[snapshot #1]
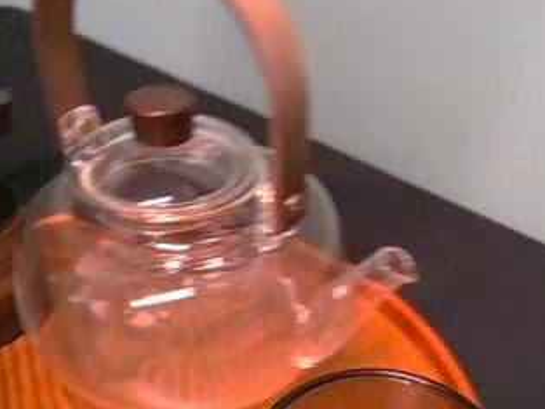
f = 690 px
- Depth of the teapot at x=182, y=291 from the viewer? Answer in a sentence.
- The camera sees the teapot at x=182, y=291 at a depth of 0.263m.
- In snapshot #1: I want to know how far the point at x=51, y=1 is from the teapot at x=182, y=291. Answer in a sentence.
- The actual distance between the point at x=51, y=1 and the teapot at x=182, y=291 is close to 0.124m.
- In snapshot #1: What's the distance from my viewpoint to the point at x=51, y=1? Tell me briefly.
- The point at x=51, y=1 is at a depth of 0.285m.
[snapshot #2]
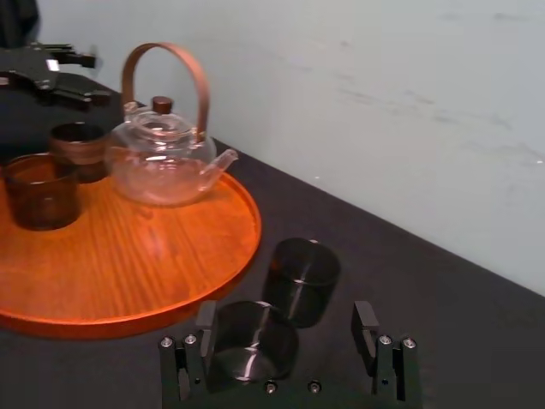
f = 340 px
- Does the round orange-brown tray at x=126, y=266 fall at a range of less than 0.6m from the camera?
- Yep
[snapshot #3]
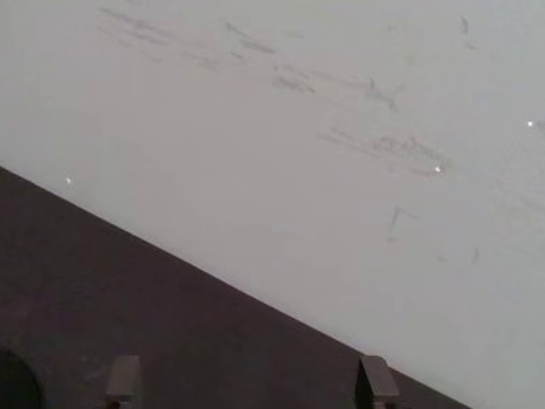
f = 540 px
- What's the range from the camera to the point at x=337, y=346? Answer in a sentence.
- The z-distance from the camera to the point at x=337, y=346 is 0.432m.
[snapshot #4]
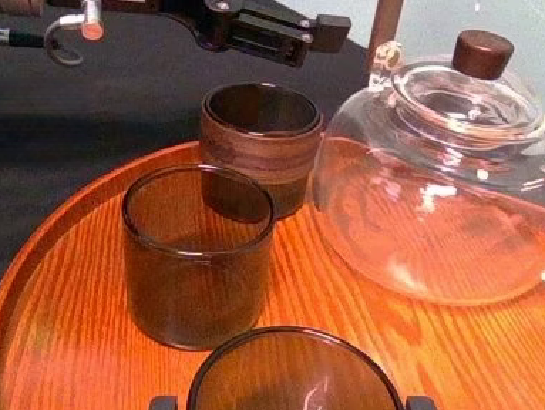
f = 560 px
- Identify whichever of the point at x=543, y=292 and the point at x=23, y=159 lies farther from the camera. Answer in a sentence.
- Of the point at x=543, y=292 and the point at x=23, y=159, the one with the larger depth is the point at x=23, y=159.
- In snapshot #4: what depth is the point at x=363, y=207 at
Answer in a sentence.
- The photo places the point at x=363, y=207 at a depth of 0.284m.
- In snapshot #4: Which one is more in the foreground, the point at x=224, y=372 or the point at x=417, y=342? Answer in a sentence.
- Of the point at x=224, y=372 and the point at x=417, y=342, nearest the camera position is the point at x=224, y=372.
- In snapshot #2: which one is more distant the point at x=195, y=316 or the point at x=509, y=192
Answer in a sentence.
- Out of the point at x=195, y=316 and the point at x=509, y=192, the one further from the camera is the point at x=509, y=192.
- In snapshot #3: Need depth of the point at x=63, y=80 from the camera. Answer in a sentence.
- The distance between the lens and the point at x=63, y=80 is 0.433m.
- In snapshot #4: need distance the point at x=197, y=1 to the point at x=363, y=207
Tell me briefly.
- Straight-line distance, the point at x=197, y=1 to the point at x=363, y=207: 0.130m.
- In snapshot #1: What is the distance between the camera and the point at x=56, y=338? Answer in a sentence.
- Relative to the camera, the point at x=56, y=338 sits at a depth of 0.284m.
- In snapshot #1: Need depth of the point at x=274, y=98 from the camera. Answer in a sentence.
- The point at x=274, y=98 has a depth from the camera of 0.231m.
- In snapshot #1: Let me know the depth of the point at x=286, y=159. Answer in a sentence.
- Judging by eye, the point at x=286, y=159 is 0.244m from the camera.
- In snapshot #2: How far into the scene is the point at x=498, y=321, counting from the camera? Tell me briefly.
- The camera is separated from the point at x=498, y=321 by 0.377m.
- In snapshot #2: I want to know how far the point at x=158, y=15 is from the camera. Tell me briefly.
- Measured from the camera, the point at x=158, y=15 is 0.660m away.
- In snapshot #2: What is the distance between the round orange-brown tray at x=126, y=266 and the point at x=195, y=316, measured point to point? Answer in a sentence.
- Measured in 3D, the distance from the round orange-brown tray at x=126, y=266 to the point at x=195, y=316 is 0.093m.
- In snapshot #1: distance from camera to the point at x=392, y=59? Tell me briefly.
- The point at x=392, y=59 is at a depth of 0.464m.
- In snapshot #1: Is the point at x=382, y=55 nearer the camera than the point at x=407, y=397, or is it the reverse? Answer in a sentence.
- From the camera's viewpoint, the closer of the point at x=382, y=55 and the point at x=407, y=397 is the point at x=407, y=397.
